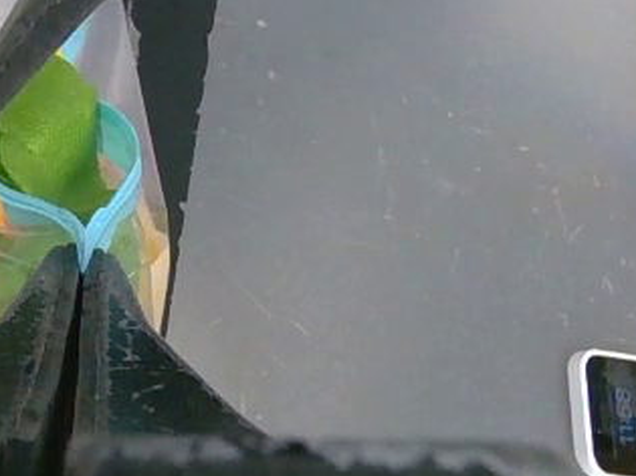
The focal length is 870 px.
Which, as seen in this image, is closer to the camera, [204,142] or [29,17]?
[29,17]

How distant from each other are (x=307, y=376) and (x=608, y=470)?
203 mm

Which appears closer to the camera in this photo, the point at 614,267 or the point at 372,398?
the point at 372,398

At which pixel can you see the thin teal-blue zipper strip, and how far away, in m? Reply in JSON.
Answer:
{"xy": [128, 156], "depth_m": 0.158}

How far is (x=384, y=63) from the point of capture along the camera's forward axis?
0.566 meters

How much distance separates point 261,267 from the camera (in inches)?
19.05

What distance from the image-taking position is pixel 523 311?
0.581m

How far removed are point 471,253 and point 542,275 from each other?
0.057 metres

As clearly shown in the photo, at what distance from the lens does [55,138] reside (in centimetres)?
14.8

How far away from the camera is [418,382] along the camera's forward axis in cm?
52.4

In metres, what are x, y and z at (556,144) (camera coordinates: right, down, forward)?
(0.156, -0.065, 0.632)

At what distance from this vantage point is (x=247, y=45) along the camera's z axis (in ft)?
1.679

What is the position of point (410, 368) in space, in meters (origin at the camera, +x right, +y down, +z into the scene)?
(0.049, 0.073, 0.524)

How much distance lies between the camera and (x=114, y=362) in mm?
93

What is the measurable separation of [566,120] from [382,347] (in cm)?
23.3

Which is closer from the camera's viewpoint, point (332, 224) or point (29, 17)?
point (29, 17)

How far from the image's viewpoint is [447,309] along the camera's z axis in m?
0.548

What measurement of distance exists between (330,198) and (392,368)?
0.101 metres
